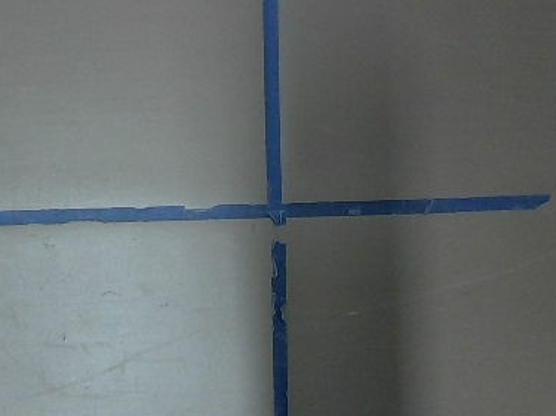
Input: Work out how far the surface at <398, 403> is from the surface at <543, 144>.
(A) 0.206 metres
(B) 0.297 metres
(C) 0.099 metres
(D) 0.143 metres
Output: (A) 0.206 metres
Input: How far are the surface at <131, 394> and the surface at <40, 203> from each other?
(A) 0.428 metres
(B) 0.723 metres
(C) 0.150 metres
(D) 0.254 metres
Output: (C) 0.150 metres
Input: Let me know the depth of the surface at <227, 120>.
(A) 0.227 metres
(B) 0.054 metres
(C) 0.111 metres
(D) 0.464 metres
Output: (D) 0.464 metres
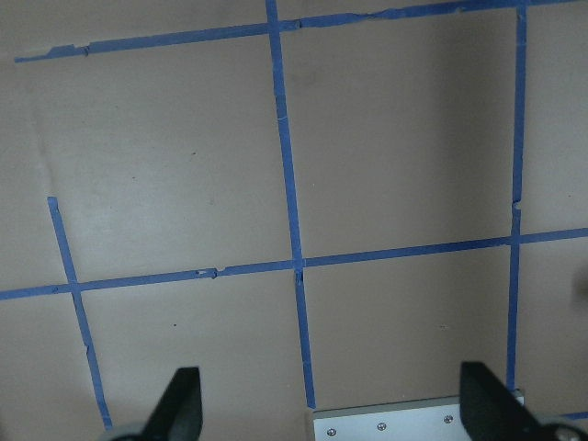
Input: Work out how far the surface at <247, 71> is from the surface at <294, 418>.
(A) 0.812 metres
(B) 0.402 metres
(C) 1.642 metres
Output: (B) 0.402 metres
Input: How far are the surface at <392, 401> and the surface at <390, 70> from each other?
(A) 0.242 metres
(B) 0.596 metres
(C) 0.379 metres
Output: (C) 0.379 metres
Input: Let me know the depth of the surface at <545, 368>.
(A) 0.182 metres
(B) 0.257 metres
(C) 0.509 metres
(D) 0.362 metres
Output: (C) 0.509 metres
